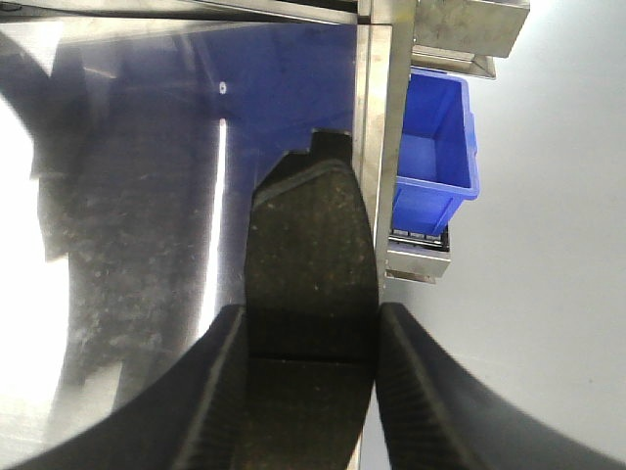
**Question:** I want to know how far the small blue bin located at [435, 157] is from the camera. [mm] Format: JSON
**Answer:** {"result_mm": 1258}

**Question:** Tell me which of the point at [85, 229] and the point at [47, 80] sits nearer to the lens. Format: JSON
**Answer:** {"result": "point at [85, 229]"}

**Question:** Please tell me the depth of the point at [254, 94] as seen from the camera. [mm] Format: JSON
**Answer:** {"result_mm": 477}

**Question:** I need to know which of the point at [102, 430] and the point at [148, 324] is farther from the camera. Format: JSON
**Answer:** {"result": "point at [148, 324]"}

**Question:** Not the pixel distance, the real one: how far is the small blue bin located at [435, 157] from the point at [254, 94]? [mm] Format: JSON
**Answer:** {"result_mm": 869}

